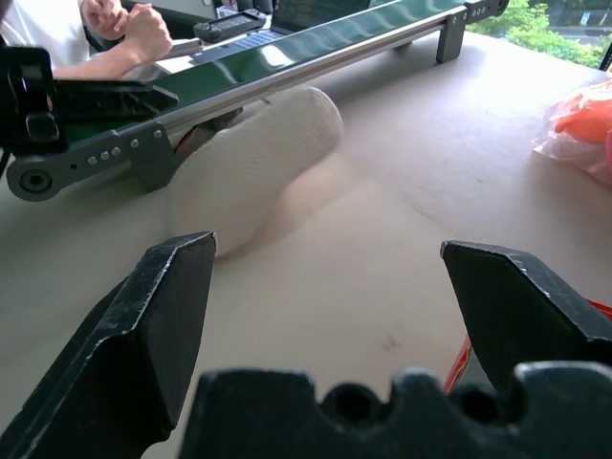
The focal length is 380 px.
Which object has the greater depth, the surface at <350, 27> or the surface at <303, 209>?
The surface at <350, 27>.

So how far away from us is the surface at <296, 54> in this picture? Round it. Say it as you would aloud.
Thirty-eight centimetres.

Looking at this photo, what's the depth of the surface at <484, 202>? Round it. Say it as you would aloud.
Thirty-two centimetres.

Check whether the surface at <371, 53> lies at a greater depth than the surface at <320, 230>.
Yep.

